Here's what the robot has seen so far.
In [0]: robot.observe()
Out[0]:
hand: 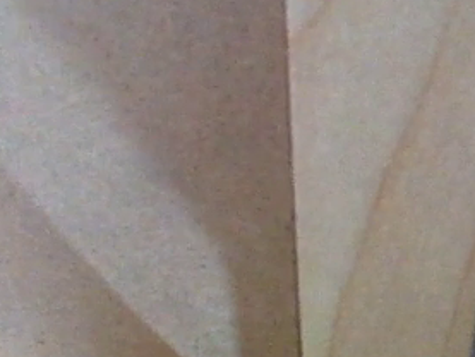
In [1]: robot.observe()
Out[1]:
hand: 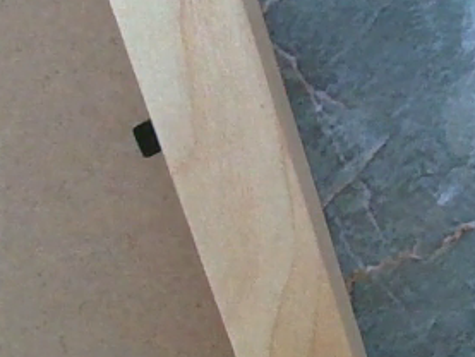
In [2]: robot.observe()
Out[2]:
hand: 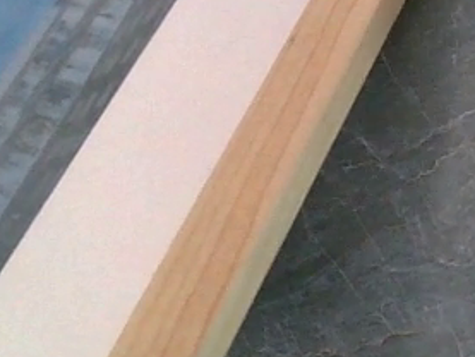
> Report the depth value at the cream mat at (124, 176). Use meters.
About 0.200 m.
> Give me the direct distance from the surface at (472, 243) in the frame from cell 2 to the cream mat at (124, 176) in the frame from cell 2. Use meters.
The distance is about 0.116 m.
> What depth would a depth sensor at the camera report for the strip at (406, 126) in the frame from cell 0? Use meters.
It's about 0.048 m away.
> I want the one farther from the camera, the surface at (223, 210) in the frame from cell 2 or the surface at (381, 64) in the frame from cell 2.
It would be the surface at (381, 64) in the frame from cell 2.
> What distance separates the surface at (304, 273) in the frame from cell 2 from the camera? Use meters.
It's about 0.253 m away.
